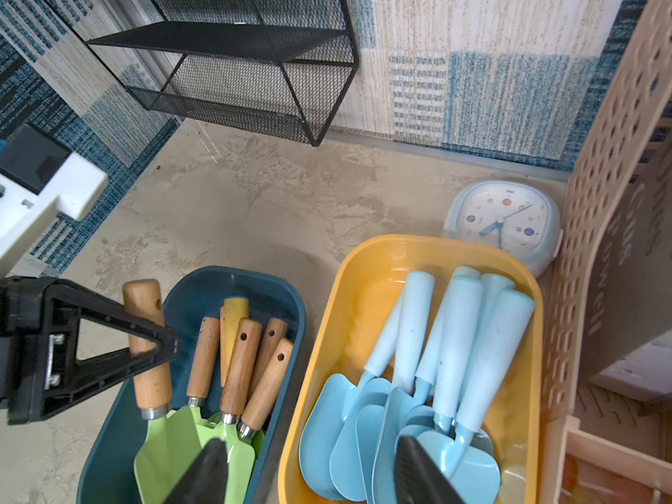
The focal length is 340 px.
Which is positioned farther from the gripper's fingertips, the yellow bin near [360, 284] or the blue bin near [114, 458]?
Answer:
The blue bin
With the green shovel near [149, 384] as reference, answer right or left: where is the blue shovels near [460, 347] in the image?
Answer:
Right
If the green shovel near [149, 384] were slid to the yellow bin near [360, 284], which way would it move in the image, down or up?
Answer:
Up
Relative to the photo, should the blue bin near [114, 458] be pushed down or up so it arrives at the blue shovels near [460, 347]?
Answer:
Up
